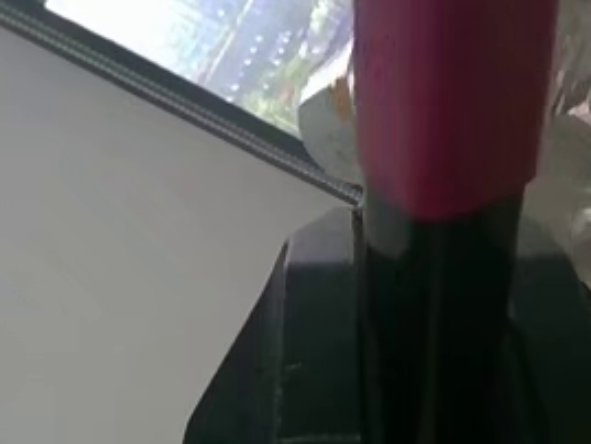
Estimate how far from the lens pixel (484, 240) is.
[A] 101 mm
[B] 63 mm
[B]
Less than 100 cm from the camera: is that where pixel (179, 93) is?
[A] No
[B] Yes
[B]
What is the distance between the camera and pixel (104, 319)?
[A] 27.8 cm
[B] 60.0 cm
[B]
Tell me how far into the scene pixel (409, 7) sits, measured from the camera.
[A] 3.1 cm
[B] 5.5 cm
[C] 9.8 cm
[B]
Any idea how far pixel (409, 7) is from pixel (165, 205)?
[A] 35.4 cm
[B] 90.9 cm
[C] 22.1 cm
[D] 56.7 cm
[D]
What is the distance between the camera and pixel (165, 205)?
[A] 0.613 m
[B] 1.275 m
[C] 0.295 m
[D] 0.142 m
[A]
